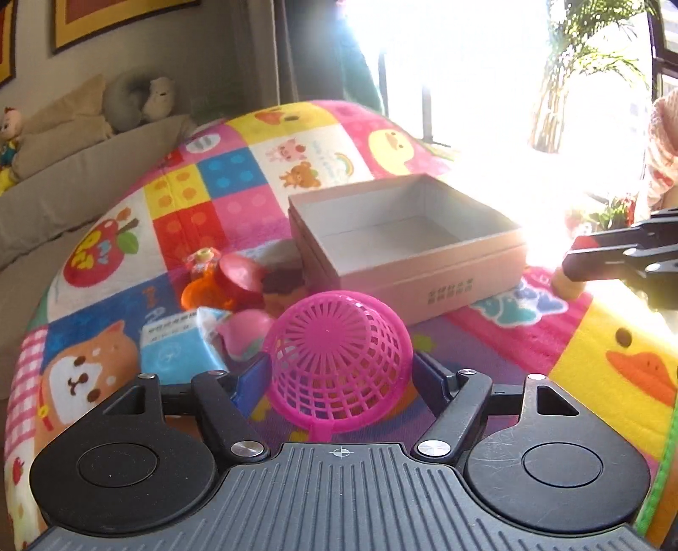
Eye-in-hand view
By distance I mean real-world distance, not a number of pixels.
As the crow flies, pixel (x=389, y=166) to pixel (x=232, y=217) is 330 millimetres.
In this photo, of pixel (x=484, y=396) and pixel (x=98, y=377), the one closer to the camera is pixel (x=484, y=396).
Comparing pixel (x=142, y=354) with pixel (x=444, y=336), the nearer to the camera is pixel (x=142, y=354).
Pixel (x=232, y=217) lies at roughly 450 millimetres from the camera.
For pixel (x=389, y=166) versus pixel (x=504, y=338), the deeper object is pixel (x=389, y=166).
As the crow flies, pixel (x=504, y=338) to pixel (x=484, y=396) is 189 millimetres.
